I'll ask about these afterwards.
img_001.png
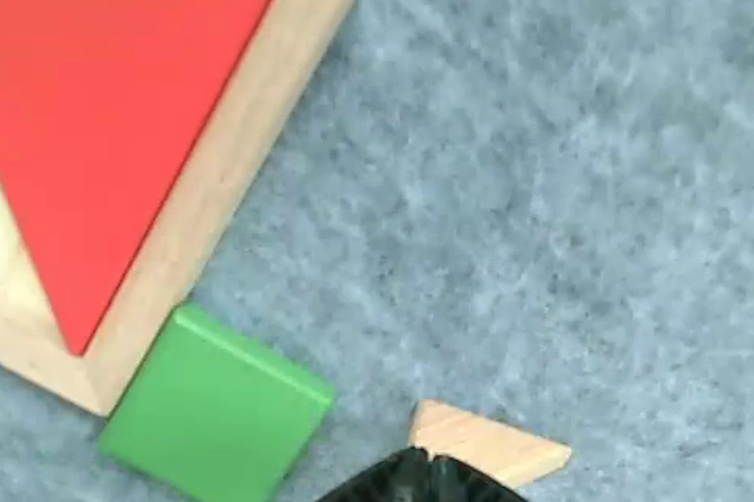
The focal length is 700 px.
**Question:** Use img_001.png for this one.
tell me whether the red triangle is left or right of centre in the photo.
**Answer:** Left

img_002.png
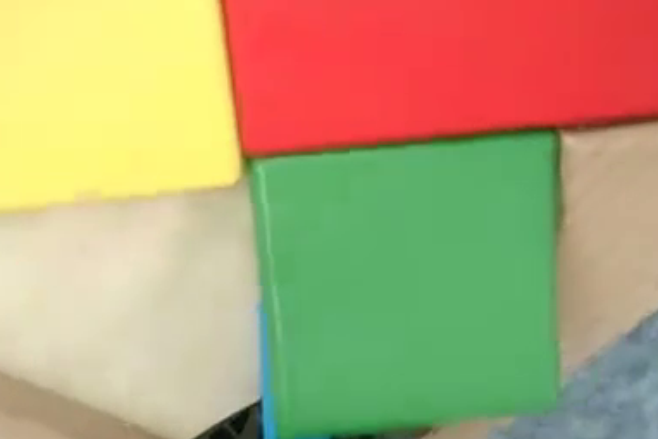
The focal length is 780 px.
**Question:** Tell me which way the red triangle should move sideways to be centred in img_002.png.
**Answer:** Left

